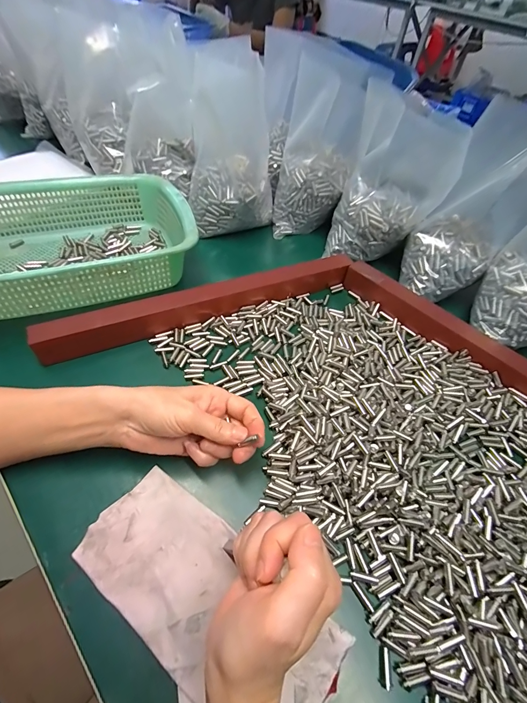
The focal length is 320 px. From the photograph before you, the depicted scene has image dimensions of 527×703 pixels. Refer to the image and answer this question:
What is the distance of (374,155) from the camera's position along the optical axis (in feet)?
1.404

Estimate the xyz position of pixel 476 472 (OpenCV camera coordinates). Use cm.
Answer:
(20.1, 11.4, 30.4)

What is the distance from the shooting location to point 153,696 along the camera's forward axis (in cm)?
20.3

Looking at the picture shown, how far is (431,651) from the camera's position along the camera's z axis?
0.220 m

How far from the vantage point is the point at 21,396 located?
266 millimetres

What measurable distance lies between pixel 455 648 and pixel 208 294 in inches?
14.73

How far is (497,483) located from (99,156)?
73.6 centimetres

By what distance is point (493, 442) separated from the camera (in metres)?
0.327

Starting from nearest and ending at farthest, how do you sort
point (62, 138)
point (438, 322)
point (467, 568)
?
1. point (467, 568)
2. point (438, 322)
3. point (62, 138)

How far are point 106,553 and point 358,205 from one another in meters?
0.493

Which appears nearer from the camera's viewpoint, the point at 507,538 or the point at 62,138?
the point at 507,538

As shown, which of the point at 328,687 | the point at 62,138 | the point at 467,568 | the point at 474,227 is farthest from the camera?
the point at 62,138

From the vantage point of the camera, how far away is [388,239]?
45.7cm

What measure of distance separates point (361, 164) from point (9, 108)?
0.762 meters

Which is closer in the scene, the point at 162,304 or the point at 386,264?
the point at 162,304

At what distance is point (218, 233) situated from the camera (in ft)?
1.715

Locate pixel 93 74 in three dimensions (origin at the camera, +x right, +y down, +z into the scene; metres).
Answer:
(-0.289, -0.471, 0.547)

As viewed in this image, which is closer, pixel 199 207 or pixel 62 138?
pixel 199 207

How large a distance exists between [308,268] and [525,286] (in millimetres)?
249

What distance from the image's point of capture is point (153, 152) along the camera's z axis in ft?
1.608

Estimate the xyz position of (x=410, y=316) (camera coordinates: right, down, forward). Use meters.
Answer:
(0.191, -0.045, 0.419)

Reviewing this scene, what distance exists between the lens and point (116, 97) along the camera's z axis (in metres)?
0.552

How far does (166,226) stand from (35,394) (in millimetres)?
326
